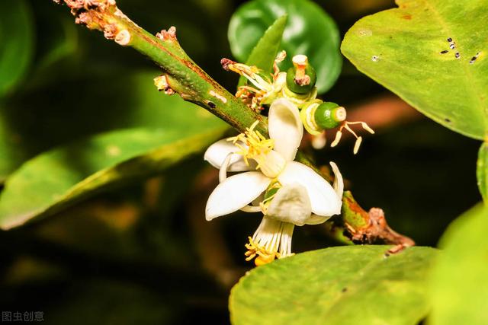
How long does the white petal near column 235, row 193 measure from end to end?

0.5 inches.

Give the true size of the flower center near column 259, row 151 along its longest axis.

0.4 inches.

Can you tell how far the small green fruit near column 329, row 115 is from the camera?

6.6 inches.

